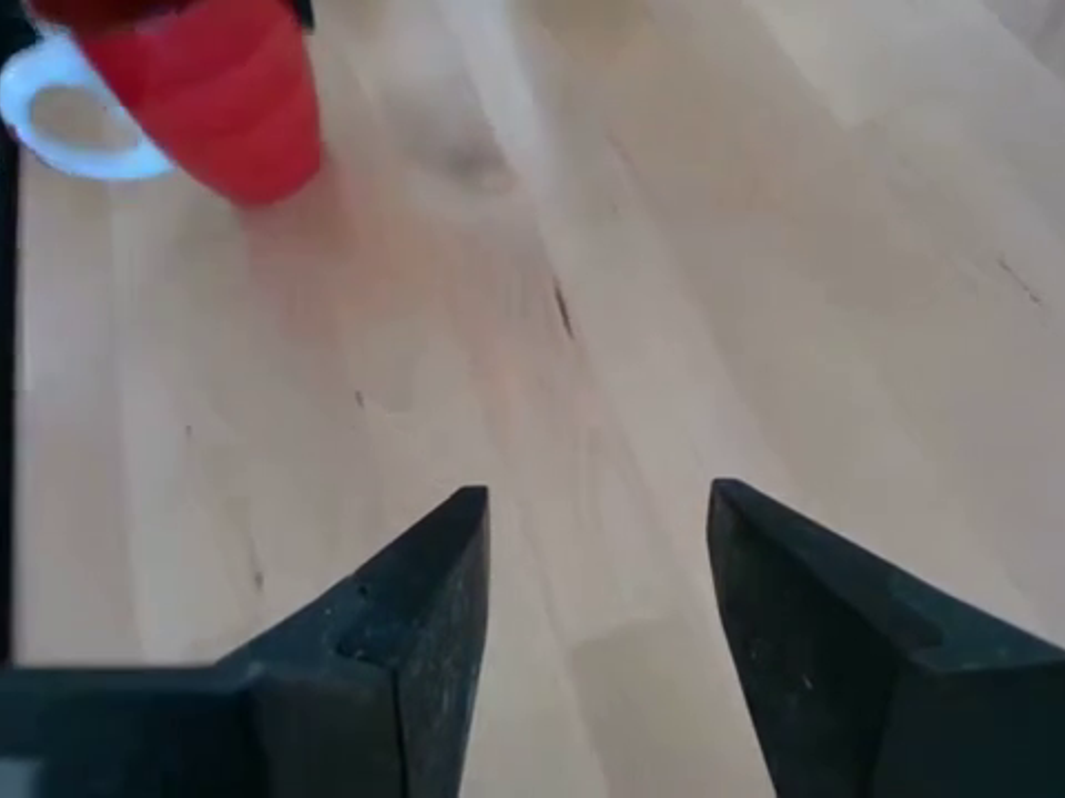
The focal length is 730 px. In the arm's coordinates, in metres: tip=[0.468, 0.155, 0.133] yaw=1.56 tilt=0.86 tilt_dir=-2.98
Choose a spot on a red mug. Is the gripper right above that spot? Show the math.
Red mug: at (200, 69)
Going straight down, the gripper lands at: (651, 655)
Gap right in the picture ≈ -0.147 m
Gap up in the picture ≈ 0.194 m
Picture right, in the arm's axes = (cos(yaw), sin(yaw)) = (cos(1.56), sin(1.56)) = (0.011, 1.000)
Picture up, in the arm's axes = (-sin(yaw), cos(yaw)) = (-1.000, 0.011)
Move = gap right × picture right + gap up × picture up = -0.147 × (0.011, 1.000) + 0.194 × (-1.000, 0.011) = (-0.196, -0.145) m
New position = tip + move = (0.468, 0.155) + (-0.196, -0.145) = (0.272, 0.010) m
Length of the move = √((-0.196)² + (-0.145)²) = 0.244 m
Lined up (within 0.02 m)? 0.244 ≥ 0.02, so no
